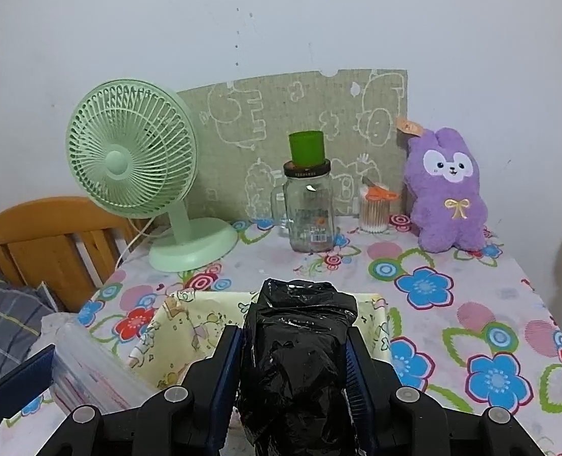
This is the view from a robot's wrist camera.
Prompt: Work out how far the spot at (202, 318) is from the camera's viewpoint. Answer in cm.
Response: 28.3 cm

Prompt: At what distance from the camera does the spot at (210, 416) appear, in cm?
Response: 6.8 cm

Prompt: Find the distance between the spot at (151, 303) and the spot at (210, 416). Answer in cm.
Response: 41.0 cm

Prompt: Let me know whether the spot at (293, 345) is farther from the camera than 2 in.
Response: yes

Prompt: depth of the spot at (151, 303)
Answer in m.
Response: 0.432 m

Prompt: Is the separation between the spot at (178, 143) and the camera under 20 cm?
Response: no

